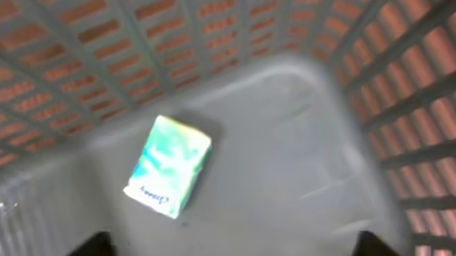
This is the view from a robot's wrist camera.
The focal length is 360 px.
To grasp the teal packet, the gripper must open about 0.05 m.
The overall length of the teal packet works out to 0.08 m.
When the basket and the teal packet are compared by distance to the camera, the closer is the basket.
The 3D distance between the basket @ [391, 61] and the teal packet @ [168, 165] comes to 0.19 m.
